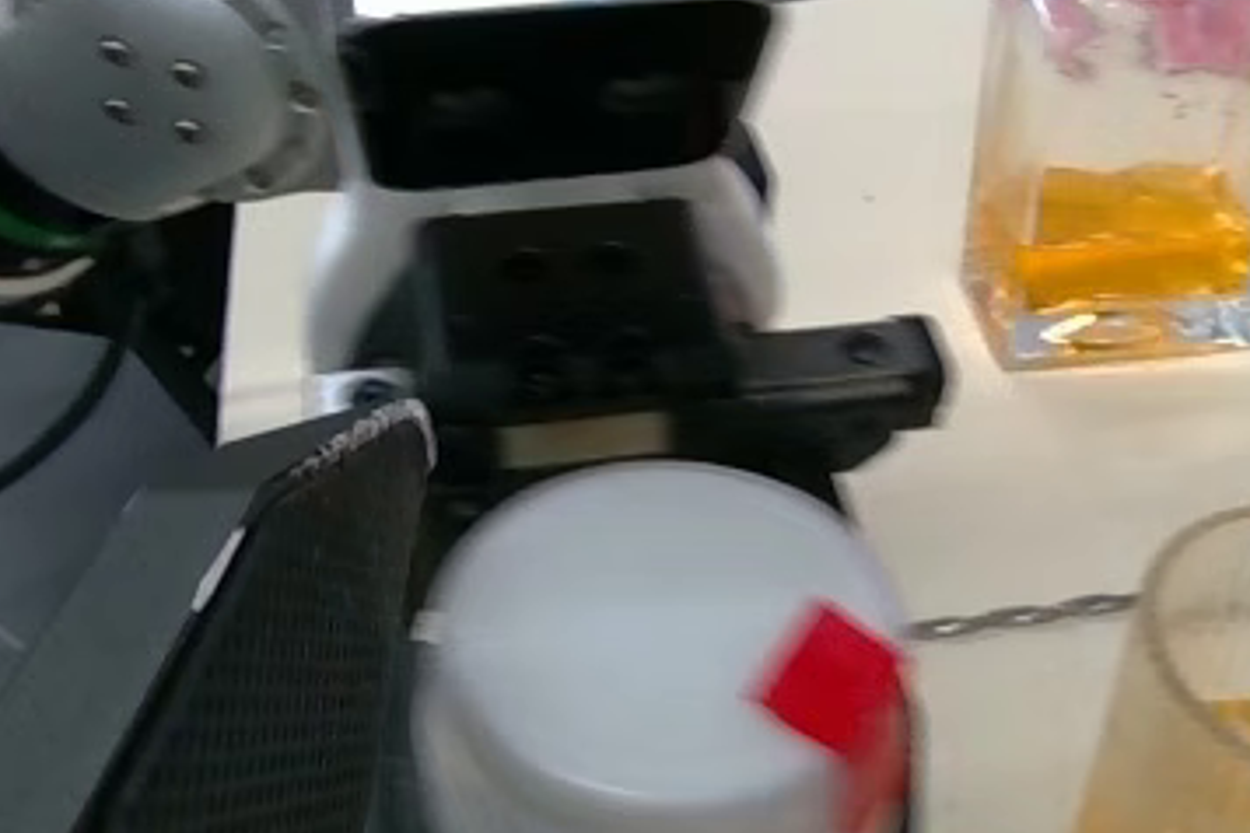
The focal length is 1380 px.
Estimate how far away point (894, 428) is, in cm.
15.9
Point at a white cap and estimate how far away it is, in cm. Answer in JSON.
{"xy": [617, 799], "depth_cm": 9.2}
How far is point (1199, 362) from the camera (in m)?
0.452
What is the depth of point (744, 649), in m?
0.102
